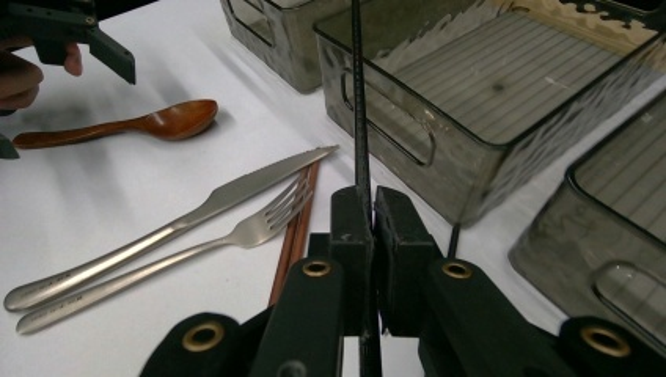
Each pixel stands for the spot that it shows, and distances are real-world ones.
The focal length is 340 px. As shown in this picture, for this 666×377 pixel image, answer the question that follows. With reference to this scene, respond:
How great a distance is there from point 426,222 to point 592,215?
95 mm

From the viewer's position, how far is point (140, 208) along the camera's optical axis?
24.8 centimetres

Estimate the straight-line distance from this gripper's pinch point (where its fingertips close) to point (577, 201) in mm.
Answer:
92

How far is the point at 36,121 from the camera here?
1.045 ft

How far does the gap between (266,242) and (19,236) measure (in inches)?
7.18

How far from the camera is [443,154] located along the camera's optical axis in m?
0.184

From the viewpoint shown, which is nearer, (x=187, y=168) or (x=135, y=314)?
(x=135, y=314)

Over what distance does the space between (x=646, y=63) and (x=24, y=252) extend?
0.423 meters

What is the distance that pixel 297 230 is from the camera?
223 mm

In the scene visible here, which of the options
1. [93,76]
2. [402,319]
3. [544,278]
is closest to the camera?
[402,319]

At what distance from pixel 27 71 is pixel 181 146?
0.438 ft

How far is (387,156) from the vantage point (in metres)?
0.237

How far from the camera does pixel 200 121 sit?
275 millimetres

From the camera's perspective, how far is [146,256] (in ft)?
0.725

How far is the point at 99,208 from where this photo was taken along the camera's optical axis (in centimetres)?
25.1

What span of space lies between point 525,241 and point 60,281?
0.898ft

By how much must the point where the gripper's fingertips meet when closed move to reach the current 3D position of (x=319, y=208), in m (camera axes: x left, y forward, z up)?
(0.018, 0.120, -0.007)

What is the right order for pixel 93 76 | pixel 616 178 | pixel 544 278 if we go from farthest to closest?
1. pixel 93 76
2. pixel 616 178
3. pixel 544 278

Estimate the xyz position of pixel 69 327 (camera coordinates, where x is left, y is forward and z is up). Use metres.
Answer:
(0.155, 0.199, -0.082)

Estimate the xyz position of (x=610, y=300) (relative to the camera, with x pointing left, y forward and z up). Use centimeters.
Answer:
(-12.3, 15.0, -5.0)

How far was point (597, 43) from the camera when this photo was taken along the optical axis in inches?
12.13

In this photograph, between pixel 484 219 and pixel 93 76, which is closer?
pixel 484 219

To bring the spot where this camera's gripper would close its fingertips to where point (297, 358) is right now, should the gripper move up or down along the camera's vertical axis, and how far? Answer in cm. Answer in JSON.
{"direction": "down", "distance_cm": 1.7}

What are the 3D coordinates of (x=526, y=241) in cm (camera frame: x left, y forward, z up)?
(-10.0, 17.5, -2.7)

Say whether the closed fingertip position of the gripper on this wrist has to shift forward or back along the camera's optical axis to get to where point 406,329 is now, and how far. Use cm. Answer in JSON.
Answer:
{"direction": "back", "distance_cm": 3.7}

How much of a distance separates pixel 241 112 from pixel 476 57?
0.724 feet

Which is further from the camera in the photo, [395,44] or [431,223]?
[395,44]
